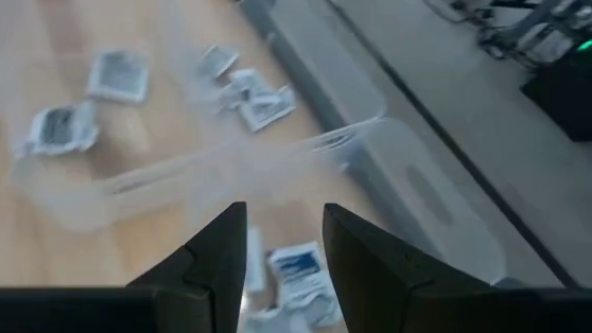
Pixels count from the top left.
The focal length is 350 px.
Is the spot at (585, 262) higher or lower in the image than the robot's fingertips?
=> The spot at (585, 262) is lower in the image.
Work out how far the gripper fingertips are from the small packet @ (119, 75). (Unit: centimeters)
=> 27.1 cm away.
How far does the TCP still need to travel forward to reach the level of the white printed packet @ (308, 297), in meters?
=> That'd be 0.104 m.
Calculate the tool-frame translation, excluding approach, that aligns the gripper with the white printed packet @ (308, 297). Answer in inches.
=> It's 1.2 in to the right and 5.1 in down.
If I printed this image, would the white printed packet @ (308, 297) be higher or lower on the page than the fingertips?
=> The white printed packet @ (308, 297) is lower in the image.
